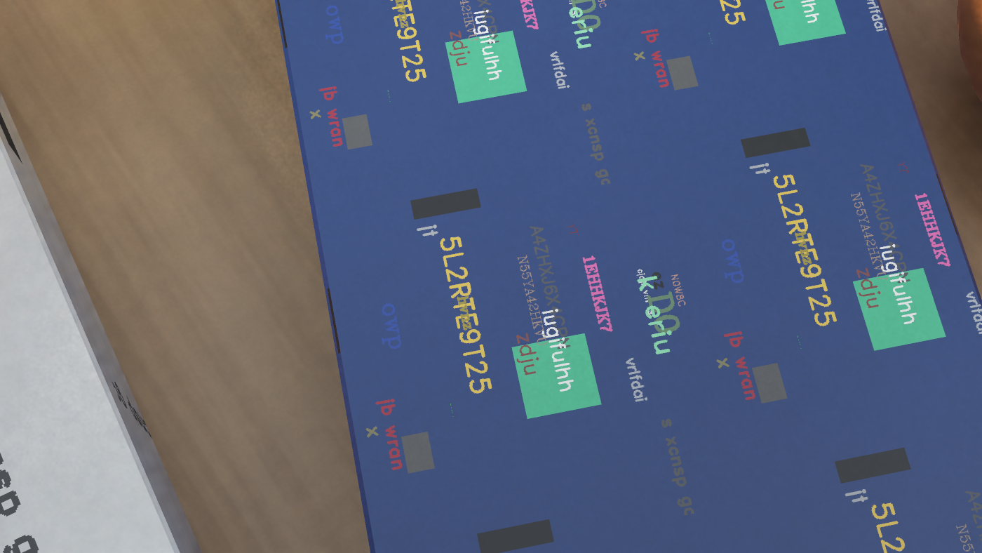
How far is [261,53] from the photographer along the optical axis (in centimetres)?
32.9

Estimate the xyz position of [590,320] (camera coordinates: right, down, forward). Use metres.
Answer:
(0.016, 0.007, 0.237)

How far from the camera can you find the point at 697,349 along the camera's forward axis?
0.236 m

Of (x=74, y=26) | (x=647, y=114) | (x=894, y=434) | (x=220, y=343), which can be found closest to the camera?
(x=894, y=434)

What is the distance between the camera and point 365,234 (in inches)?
9.56

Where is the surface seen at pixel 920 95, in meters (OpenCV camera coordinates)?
(0.095, -0.040, 0.326)

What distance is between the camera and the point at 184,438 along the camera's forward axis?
0.977ft

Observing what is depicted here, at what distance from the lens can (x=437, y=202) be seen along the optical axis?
0.245m

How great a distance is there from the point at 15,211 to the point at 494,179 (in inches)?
3.67

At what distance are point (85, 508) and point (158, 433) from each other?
45 millimetres

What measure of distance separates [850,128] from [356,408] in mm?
96

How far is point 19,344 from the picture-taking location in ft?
0.868

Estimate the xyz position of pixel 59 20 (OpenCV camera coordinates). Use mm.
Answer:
(-97, -58, 332)

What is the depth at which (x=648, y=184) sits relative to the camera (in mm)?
246

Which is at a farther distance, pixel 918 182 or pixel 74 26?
pixel 74 26

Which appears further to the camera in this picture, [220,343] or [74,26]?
[74,26]

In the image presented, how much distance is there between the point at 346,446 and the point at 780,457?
0.330 ft

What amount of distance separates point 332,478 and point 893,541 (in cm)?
11.7

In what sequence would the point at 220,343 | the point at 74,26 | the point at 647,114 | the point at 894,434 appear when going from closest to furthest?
the point at 894,434 < the point at 647,114 < the point at 220,343 < the point at 74,26

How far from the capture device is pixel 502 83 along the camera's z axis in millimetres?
253

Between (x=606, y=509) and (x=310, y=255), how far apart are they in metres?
0.110

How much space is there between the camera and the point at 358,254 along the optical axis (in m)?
0.242
